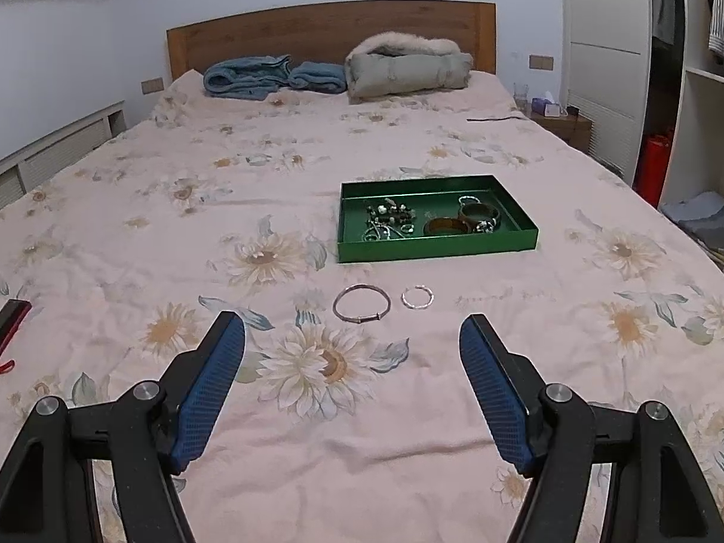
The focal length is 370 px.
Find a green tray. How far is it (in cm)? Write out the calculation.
Location: (431, 199)
Edge pixels: (339, 223), (525, 212)
Size in the image = sqrt((525 - 339)^2 + (223 - 212)^2) = 186 px
True size ≈ 31.5 cm
Distance from the camera = focal length * true size / size in the image = 370 * 31.5 / 186 = 62.7 cm
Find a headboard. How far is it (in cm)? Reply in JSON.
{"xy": [312, 31], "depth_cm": 177.8}
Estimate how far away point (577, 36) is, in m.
1.602
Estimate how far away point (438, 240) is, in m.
0.504
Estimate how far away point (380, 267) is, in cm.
50.3
